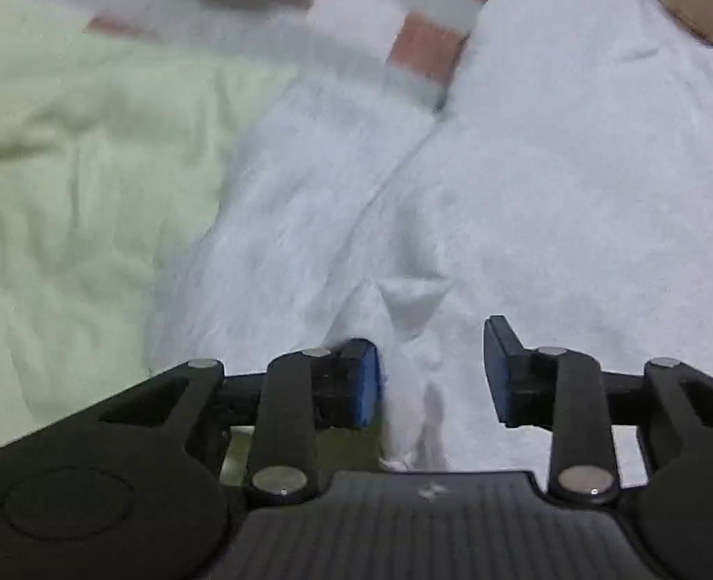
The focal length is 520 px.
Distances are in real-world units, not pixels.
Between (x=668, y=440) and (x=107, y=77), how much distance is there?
270mm

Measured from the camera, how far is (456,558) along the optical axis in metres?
0.053

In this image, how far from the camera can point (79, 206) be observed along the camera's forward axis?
0.218m

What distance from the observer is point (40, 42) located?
254 mm

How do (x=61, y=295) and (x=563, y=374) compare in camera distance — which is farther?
(x=61, y=295)

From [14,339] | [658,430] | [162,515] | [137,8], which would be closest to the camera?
[162,515]

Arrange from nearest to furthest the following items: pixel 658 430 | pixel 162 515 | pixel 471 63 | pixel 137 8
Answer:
pixel 162 515, pixel 658 430, pixel 137 8, pixel 471 63

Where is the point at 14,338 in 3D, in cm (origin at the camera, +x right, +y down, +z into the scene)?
(-15.2, 2.7, 19.5)

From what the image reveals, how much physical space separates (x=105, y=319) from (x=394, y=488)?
0.607 ft

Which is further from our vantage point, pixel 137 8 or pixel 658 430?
pixel 137 8

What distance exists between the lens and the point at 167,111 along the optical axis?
239 millimetres

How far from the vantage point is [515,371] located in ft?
0.365

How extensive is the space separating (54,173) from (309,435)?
20.9 centimetres

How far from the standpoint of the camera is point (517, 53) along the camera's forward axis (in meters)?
0.390

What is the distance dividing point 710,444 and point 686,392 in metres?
0.022

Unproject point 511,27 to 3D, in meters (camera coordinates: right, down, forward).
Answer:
(0.132, -0.228, 0.402)

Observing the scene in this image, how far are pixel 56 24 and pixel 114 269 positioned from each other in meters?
0.195

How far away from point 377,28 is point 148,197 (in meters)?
0.229

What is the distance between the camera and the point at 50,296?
0.205 metres

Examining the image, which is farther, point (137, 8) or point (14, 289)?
point (137, 8)

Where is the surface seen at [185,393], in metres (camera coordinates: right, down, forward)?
(-0.031, 0.019, 0.090)

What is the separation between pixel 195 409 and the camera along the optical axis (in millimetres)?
85

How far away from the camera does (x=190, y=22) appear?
0.308 m
